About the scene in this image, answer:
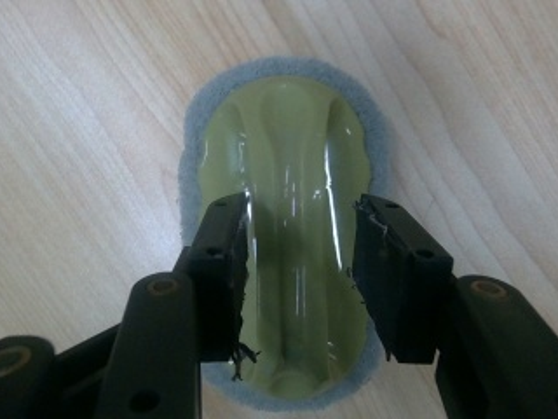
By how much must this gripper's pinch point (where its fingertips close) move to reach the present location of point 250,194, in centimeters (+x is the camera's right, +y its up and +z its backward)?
(-1.3, 1.3, -0.5)

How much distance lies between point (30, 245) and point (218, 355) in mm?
130

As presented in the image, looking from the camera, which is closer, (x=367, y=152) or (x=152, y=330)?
(x=152, y=330)

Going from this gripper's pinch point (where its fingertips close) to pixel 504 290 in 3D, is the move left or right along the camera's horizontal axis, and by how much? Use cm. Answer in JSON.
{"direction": "right", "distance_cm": 3.7}

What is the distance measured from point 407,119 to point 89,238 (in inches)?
5.77

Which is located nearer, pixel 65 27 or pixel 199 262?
pixel 199 262

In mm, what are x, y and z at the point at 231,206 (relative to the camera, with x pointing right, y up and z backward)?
(-12, 1, -97)

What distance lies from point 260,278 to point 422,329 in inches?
2.36

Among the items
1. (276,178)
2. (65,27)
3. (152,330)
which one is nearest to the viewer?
(152,330)

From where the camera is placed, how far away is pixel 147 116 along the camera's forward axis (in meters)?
0.158

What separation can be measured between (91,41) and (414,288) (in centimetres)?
15.7

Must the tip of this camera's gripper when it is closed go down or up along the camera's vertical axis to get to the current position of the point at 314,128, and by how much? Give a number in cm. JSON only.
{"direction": "up", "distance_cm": 3.4}

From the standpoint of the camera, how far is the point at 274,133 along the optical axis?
0.392 ft

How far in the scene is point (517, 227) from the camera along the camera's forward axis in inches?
6.63

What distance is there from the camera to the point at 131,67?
0.156 meters

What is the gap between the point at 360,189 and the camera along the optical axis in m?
0.122

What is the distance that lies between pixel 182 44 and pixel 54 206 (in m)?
0.089

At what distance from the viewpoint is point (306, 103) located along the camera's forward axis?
0.118 meters

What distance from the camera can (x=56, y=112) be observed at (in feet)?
0.515

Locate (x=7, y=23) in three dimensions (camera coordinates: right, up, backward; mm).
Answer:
(-113, 78, -153)

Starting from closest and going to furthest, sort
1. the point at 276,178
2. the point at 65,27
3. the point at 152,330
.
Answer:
the point at 152,330, the point at 276,178, the point at 65,27

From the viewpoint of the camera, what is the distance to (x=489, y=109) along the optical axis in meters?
0.162

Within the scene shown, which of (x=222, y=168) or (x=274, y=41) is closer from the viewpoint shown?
(x=222, y=168)

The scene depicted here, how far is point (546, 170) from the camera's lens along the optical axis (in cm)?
16.6

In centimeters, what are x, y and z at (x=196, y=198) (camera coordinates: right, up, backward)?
(-3.4, 0.5, -15.6)

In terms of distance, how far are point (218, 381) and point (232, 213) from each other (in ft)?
0.294

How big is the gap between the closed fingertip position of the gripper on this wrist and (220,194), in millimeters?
36
